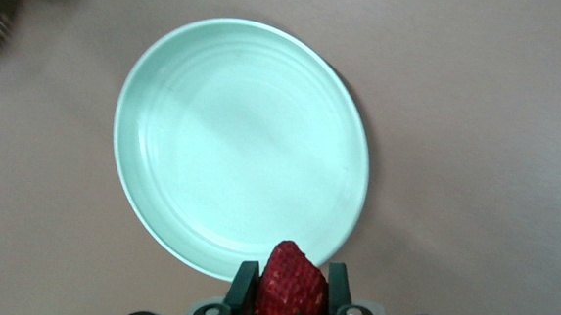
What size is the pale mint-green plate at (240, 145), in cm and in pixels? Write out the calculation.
Actual size ≈ 19.0 cm
Opposite edges: (217, 19), (261, 267)
Size in the image = sqrt((261 - 217)^2 + (267 - 19)^2) = 252 px
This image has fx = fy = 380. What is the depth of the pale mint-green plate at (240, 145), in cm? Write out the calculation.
Depth = focal length * actual size / size in the image = 380 * 19.0 / 252 = 28.7 cm
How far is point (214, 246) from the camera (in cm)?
31.6
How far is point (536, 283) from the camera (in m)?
0.275
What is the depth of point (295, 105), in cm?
28.0
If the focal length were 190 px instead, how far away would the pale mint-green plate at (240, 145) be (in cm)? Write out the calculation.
Depth = focal length * actual size / size in the image = 190 * 19.0 / 252 = 14.3 cm
